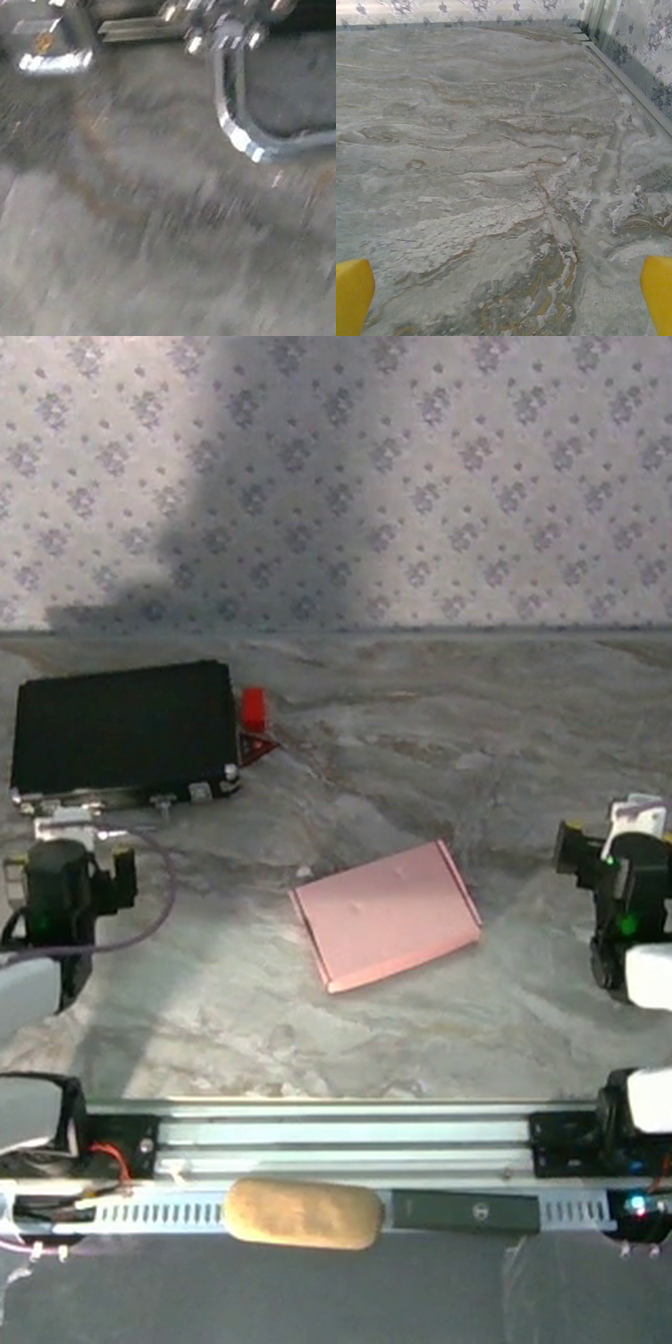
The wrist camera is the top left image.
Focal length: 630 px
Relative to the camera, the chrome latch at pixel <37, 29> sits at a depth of 17 cm.
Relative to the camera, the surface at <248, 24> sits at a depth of 16 cm.
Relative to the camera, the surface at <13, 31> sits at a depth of 17 cm.
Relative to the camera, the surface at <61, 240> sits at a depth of 17 cm.
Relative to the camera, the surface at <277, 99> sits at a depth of 18 cm.
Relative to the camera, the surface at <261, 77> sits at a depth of 19 cm.
